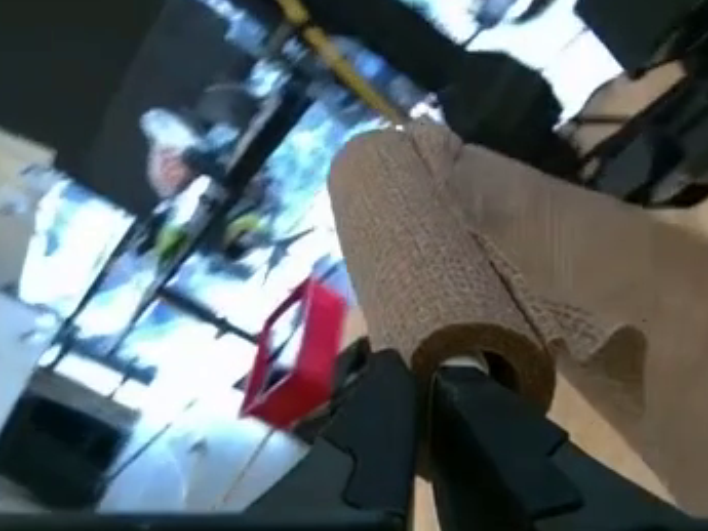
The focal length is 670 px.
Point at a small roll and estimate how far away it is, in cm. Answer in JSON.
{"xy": [440, 308], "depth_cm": 10.6}
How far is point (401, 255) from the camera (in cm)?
12.1
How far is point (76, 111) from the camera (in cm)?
361.9
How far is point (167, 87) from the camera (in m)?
3.49
